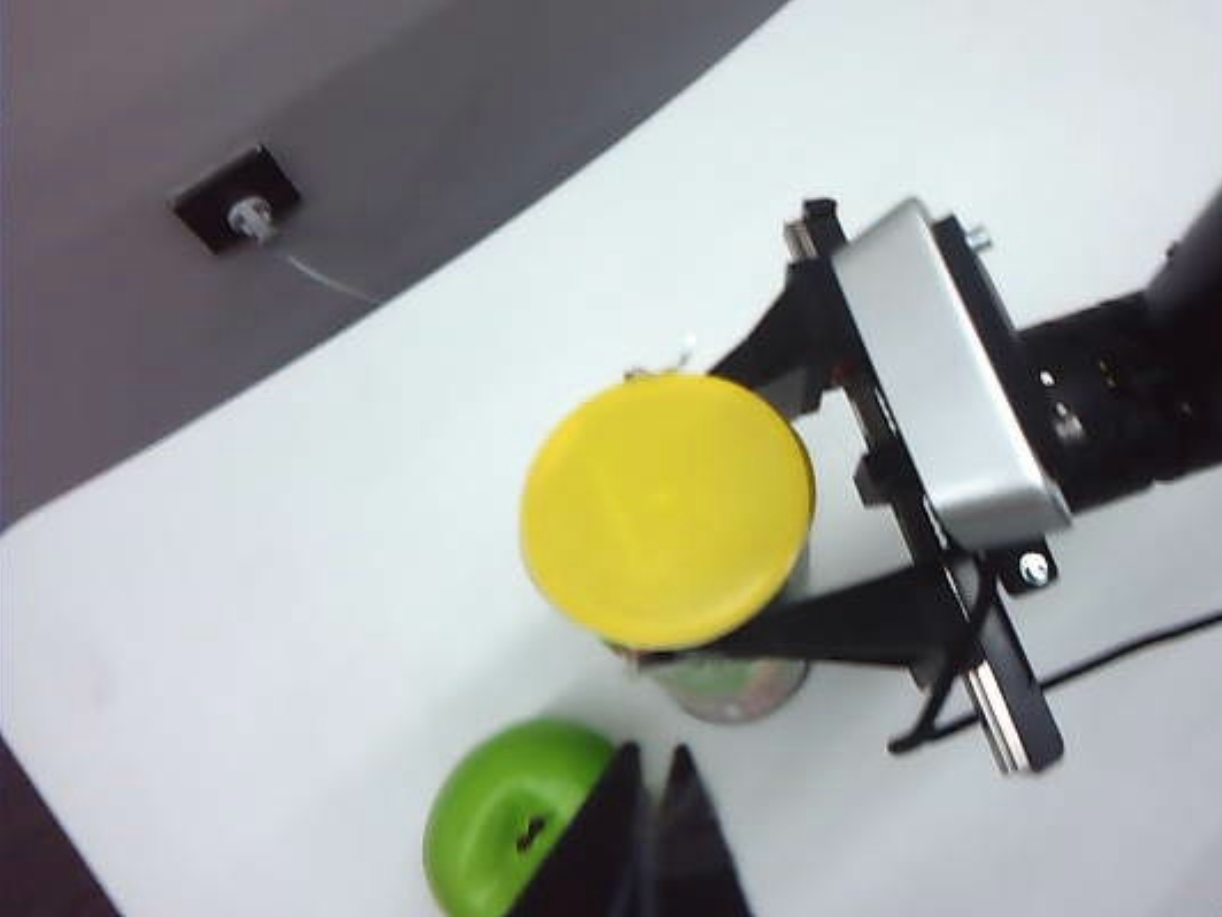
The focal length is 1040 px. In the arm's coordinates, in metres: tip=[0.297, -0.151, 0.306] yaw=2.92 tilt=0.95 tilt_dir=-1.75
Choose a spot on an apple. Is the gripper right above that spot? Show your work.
Apple: pixel (515, 791)
Going straight down, the gripper lands at: (769, 846)
Error right in the image: about -0.087 m
Error up in the image: about 0.015 m
Image right, in the arm's axes = (cos(yaw), sin(yaw)) = (cos(2.92), sin(2.92)) = (-0.976, 0.220)
Image up, in the arm's axes = (-sin(yaw), cos(yaw)) = (-0.220, -0.976)
Move = error right * image right + error up * image up = -0.087 * (-0.976, 0.220) + 0.015 * (-0.220, -0.976) = (0.082, -0.034) m
New position = tip + move = (0.297, -0.151) + (0.082, -0.034) = (0.379, -0.185) m
Distance to move = sqrt(0.082^2 + (-0.034)^2) = 0.089 m
Lined up (within 0.02 m)? 0.089 >= 0.02, so no
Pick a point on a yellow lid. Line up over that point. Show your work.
Yellow lid: pixel (669, 497)
Going straight down, the gripper lands at: (769, 846)
Error right in the image: about -0.019 m
Error up in the image: about 0.076 m
Image right, in the arm's axes = (cos(yaw), sin(yaw)) = (cos(2.92), sin(2.92)) = (-0.976, 0.220)
Image up, in the arm's axes = (-sin(yaw), cos(yaw)) = (-0.220, -0.976)
Move = error right * image right + error up * image up = -0.019 * (-0.976, 0.220) + 0.076 * (-0.220, -0.976) = (0.002, -0.078) m
New position = tip + move = (0.297, -0.151) + (0.002, -0.078) = (0.299, -0.229) m
Distance to move = sqrt(0.002^2 + (-0.078)^2) = 0.078 m
Lined up already (within 0.02 m)? 0.078 >= 0.02, so no
